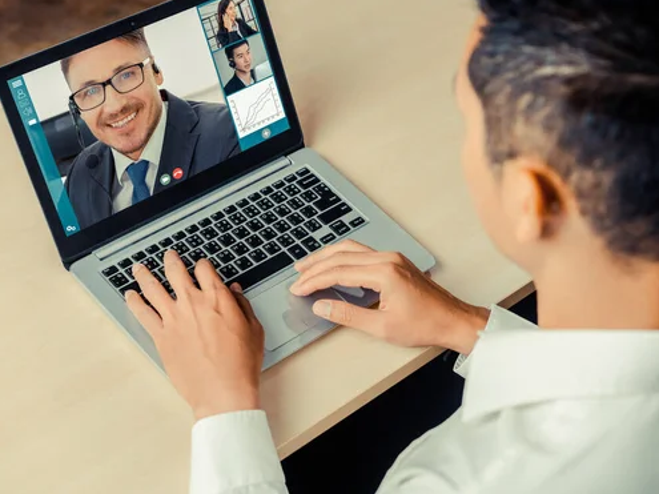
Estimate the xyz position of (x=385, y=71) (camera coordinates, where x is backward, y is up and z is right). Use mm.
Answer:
(-1263, 246, 78)

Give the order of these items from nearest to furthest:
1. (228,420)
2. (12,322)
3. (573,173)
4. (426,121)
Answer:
1. (573,173)
2. (228,420)
3. (12,322)
4. (426,121)

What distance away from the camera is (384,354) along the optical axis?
0.91m

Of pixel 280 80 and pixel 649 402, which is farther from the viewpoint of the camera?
pixel 280 80

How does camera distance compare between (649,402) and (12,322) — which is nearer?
(649,402)

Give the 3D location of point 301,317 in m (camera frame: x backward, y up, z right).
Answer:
(-0.94, -0.07, -0.03)

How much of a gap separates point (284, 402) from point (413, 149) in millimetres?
409

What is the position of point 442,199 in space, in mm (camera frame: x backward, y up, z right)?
(-1072, 57, 135)

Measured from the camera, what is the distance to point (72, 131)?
3.20 feet

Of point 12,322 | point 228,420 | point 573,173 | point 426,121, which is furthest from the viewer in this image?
point 426,121

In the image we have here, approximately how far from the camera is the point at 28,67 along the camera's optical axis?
37.1 inches

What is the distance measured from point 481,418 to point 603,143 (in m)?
0.27

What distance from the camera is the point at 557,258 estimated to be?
68 cm

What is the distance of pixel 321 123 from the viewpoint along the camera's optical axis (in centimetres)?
119

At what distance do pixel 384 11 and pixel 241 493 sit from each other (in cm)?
83

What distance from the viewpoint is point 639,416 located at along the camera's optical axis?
0.65 meters

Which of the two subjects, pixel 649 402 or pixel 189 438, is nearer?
pixel 649 402

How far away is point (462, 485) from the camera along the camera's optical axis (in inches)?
27.0

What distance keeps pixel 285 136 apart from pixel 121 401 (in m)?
0.40

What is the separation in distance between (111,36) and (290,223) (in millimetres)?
281

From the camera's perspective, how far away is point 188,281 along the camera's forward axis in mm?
958

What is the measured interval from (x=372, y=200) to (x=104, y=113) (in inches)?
12.6

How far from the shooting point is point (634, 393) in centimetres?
65
